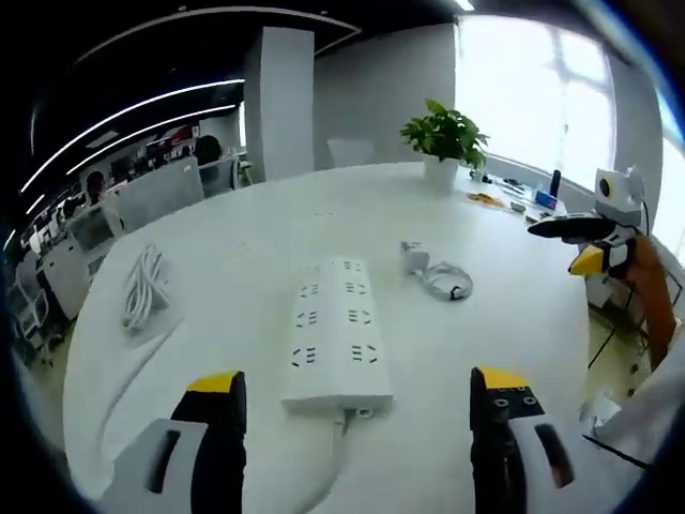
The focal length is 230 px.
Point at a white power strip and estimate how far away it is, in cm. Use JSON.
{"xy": [336, 356], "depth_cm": 18.0}
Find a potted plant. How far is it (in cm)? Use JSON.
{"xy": [451, 141], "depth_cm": 68.3}
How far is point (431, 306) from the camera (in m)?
0.271
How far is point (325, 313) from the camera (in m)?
0.223
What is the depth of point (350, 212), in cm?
54.8
